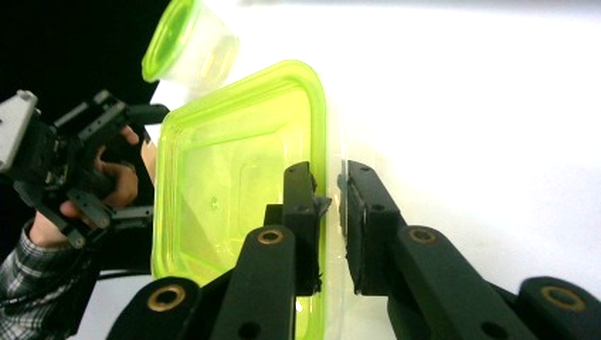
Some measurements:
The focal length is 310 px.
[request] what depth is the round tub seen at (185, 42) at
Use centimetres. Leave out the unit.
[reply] 26.7
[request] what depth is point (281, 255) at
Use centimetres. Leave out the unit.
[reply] 6.7
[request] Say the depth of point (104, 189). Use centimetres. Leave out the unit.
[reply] 28.1
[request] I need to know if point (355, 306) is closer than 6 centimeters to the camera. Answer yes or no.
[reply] No
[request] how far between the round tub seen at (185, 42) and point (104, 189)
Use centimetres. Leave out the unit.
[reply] 15.2
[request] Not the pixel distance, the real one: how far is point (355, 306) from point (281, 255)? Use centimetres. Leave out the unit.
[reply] 8.3
